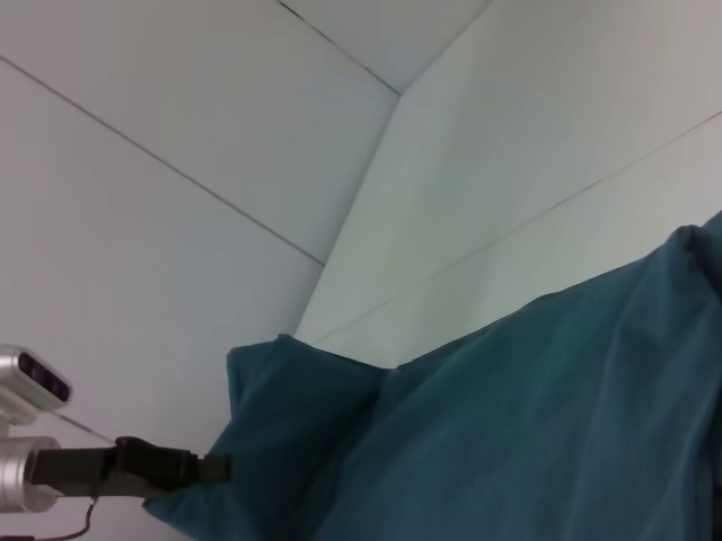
> Camera distance of pixel column 446, row 328? No need to be exact. Tell me briefly.
62 centimeters, roughly.
> Need the farther of pixel column 267, row 406 and pixel column 329, row 92 from the camera. Answer in a sentence.
I'd go with pixel column 329, row 92.
> Going by depth from the camera, is pixel column 329, row 413 the nearer one relative to pixel column 334, row 113?
Yes.
> Depth order question: does pixel column 152, row 163 come after pixel column 528, row 377 going away from the camera?
Yes.
> Pixel column 334, row 113 to pixel column 329, row 92, how far? No need to be exact. Answer in a sentence.
It's about 4 centimeters.
> how far apart pixel column 267, row 406 and pixel column 446, row 328
No need to be exact. Tell me briefly.
17 centimeters or so.
> Estimate, in the real 3D scene, the distance from pixel column 152, row 163 to pixel column 329, row 413. No need to be exact. Tell me briefly.
Roughly 61 centimeters in a straight line.
